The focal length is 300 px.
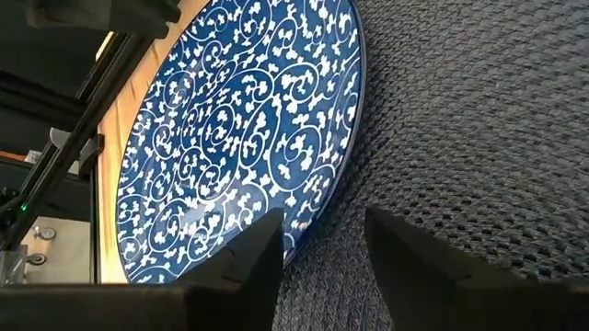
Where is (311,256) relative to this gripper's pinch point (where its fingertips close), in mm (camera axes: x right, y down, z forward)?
(-3, 21, 23)

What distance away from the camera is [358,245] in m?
0.121

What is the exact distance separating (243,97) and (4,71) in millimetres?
311

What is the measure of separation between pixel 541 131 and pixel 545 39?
0.106 feet

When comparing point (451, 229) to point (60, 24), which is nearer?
point (451, 229)

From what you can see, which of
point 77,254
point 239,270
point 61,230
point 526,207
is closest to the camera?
point 239,270

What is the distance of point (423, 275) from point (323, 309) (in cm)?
6.9

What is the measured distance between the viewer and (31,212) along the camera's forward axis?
1.442 ft

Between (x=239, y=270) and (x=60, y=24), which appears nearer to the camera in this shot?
(x=239, y=270)

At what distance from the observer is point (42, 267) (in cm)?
259.0

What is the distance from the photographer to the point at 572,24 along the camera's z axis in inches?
3.77

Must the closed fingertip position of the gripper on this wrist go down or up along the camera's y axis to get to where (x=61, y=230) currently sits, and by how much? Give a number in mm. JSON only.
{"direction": "down", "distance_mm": 559}

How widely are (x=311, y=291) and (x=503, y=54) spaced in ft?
0.388

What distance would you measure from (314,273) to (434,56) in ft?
0.342

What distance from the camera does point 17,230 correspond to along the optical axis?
44.2cm

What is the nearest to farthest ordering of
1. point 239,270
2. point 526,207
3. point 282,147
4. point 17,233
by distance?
point 239,270
point 526,207
point 282,147
point 17,233

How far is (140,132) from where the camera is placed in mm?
241

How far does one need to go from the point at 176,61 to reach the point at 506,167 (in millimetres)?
231

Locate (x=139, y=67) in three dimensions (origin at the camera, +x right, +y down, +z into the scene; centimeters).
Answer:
(-18.4, -11.7, 34.8)

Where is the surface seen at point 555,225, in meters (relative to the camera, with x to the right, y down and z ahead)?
(0.075, 0.017, 0.085)

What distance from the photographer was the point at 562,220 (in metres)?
0.085

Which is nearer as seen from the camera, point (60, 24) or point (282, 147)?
point (282, 147)

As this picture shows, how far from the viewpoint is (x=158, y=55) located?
31.8 cm

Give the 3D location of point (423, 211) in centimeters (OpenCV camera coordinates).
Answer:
(4.7, 1.7, 10.9)

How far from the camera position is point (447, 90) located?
11.5cm

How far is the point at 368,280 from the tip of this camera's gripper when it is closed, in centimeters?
3.2

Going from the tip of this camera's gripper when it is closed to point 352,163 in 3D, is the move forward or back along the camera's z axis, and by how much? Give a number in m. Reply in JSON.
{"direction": "forward", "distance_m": 0.022}
